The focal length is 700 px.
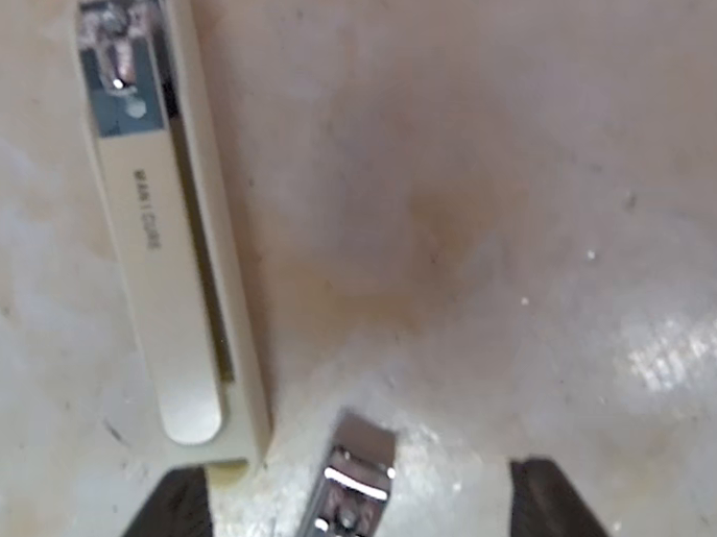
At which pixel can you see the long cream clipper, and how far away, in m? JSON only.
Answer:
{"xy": [171, 218], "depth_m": 0.124}

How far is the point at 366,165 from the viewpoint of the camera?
130mm

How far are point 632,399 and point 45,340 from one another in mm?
114

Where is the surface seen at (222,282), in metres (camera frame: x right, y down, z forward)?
(-0.025, 0.001, 0.130)

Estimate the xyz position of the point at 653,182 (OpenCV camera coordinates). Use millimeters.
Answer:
(53, -15, 126)

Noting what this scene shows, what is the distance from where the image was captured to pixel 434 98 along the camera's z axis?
126 millimetres

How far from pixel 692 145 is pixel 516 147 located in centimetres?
3.1

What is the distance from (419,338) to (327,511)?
0.114ft

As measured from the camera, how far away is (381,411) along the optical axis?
0.462 ft

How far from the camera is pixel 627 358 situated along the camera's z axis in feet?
0.438

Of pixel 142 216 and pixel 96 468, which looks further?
pixel 96 468

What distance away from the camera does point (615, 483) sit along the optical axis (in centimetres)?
13.9

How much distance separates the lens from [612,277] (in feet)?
0.428

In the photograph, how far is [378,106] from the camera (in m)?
0.127

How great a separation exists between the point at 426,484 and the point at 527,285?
1.60 inches

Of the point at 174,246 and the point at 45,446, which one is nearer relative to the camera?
the point at 174,246

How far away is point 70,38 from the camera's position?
0.428 ft
